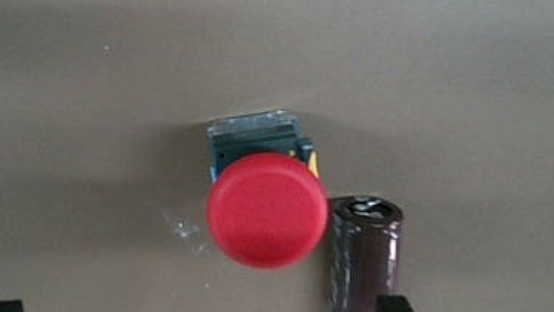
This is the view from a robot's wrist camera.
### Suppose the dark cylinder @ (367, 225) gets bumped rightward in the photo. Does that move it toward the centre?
no

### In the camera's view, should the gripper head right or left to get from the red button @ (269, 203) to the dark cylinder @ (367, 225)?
right

